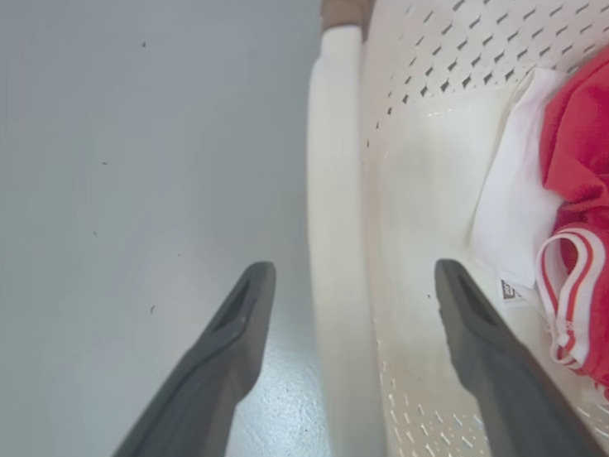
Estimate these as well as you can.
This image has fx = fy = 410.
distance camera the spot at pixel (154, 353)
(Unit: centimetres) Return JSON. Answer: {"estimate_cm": 24.6}
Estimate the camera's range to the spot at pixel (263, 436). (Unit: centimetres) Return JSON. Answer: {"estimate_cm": 24.3}
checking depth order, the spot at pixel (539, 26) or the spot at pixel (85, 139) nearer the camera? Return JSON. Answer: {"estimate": "spot at pixel (539, 26)"}
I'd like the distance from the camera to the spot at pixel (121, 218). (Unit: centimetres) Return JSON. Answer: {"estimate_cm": 24.2}
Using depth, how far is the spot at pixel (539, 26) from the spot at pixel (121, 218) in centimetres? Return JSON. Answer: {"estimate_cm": 23.7}
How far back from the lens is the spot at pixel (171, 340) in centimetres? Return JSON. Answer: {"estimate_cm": 24.4}
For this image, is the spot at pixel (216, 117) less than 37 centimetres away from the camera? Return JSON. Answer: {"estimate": true}
